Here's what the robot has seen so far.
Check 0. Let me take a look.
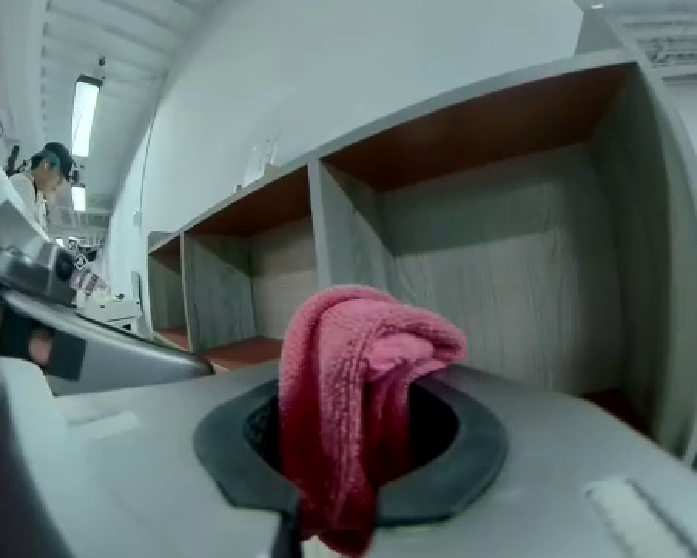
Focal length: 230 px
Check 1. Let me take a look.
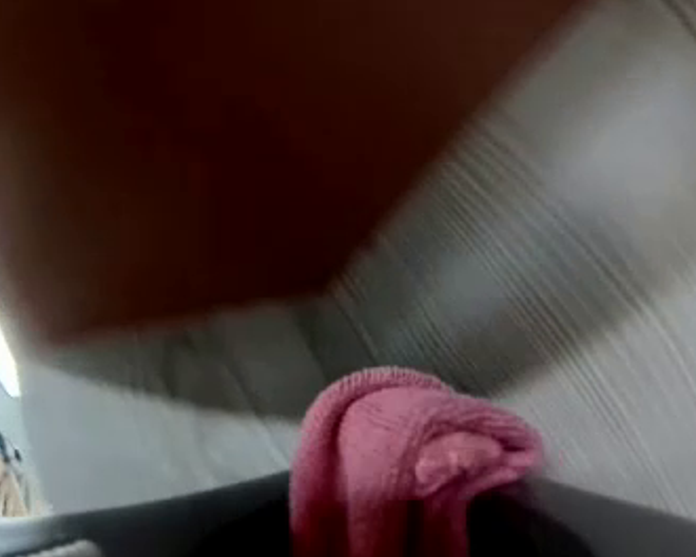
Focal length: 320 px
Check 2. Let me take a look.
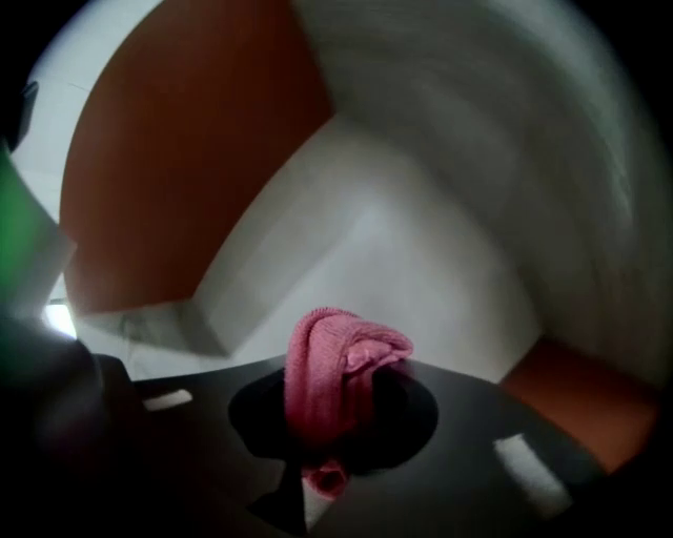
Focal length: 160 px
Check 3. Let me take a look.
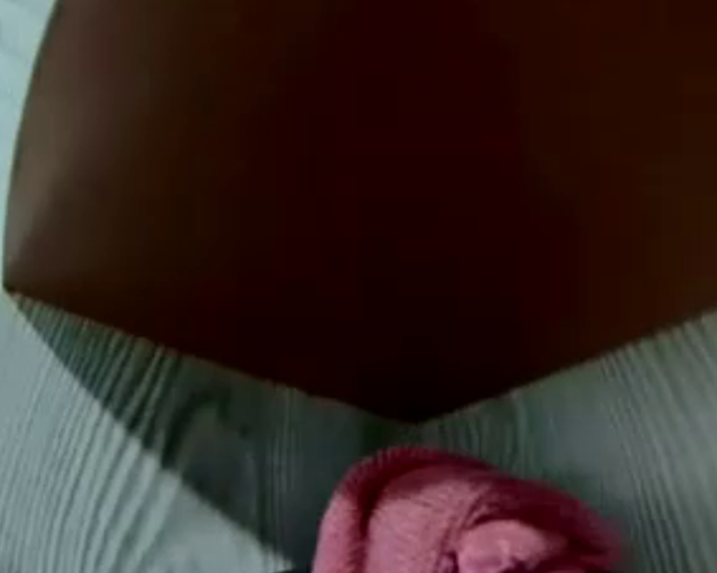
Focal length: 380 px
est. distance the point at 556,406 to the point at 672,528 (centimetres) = 4.9
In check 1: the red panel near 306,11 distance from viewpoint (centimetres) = 5.4
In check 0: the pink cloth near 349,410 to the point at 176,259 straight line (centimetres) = 72.5
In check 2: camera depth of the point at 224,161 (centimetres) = 8.2
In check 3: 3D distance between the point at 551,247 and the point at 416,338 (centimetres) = 4.0
